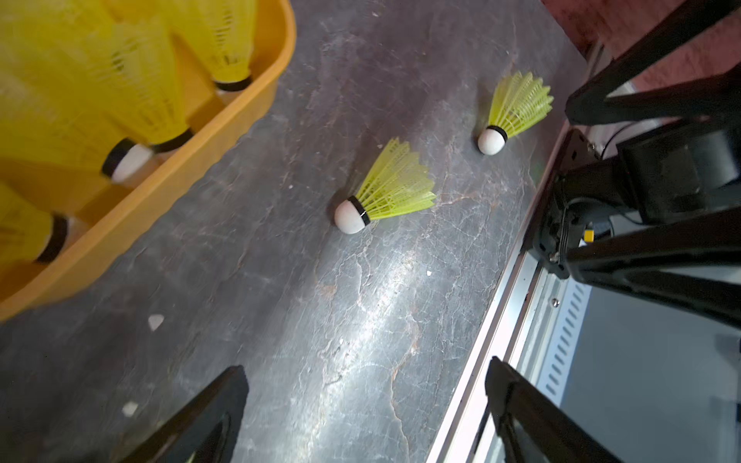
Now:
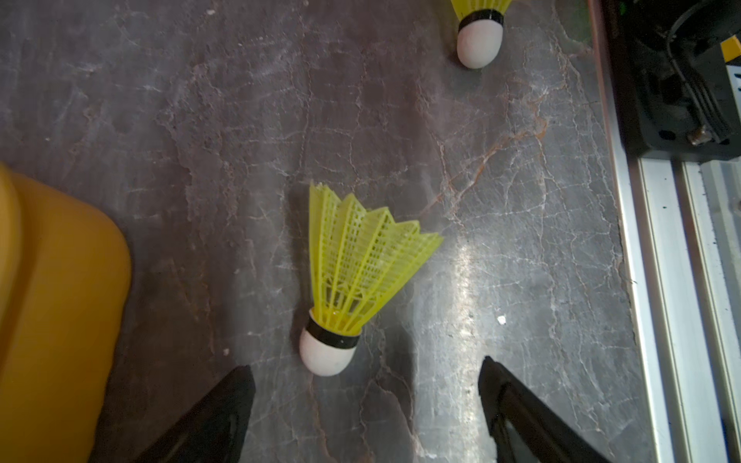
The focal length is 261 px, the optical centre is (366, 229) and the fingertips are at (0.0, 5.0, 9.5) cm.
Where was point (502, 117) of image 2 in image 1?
[481, 184]
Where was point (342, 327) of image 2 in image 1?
[369, 210]
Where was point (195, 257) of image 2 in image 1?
[299, 128]
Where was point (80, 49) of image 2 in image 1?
out of view
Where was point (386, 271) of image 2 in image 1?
[407, 196]
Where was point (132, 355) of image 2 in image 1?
[239, 148]
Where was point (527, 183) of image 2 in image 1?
[474, 223]
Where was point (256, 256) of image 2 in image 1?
[331, 153]
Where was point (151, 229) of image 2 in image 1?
[285, 96]
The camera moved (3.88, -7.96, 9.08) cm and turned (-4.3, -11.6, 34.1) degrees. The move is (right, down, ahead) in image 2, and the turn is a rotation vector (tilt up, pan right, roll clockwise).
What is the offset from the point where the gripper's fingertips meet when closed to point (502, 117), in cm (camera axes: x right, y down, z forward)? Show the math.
Match in image 1: (481, 184)
Lens distortion: small
Corrected for the turn = (481, 184) rotated by (4.3, 11.6, -34.1) degrees = (492, 77)
Parallax in y = 77 − 117 = -40 px
Pixels from centre = 77 − 229 = -152 px
Depth = (focal length × move down − pixels from centre × move ahead) / parallax = (261 × (-7.96) − (-152) × 9.08) / (-40) = (-2077.56 − (-1380.16)) / (-40) = -697.4 / (-40) = 17.4 cm
Right of the camera ≈ 9.0 cm
Down from the camera ≈ -7.1 cm
Offset = (right, down, depth) − fingertips = (9.0, -7.1, 17.4) − (0.0, 5.0, 9.5) = (9.0, -12.1, 7.9) cm
Between the fingers? no
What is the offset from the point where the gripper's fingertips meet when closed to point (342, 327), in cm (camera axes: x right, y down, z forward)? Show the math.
Match in image 1: (369, 210)
Lens distortion: small
Corrected for the turn = (369, 210) rotated by (4.3, 11.6, -34.1) degrees = (402, 177)
Parallax in y = 177 − 327 = -150 px
Pixels from centre = 177 − 229 = -52 px
Depth = (focal length × move down − pixels from centre × move ahead) / parallax = (261 × (-7.96) − (-52) × 9.08) / (-150) = (-2077.56 − (-472.16)) / (-150) = -1605.4 / (-150) = 10.7 cm
Right of the camera ≈ -1.0 cm
Down from the camera ≈ 3.8 cm
Offset = (right, down, depth) − fingertips = (-1.0, 3.8, 10.7) − (0.0, 5.0, 9.5) = (-1.0, -1.2, 1.2) cm
Between the fingers? no
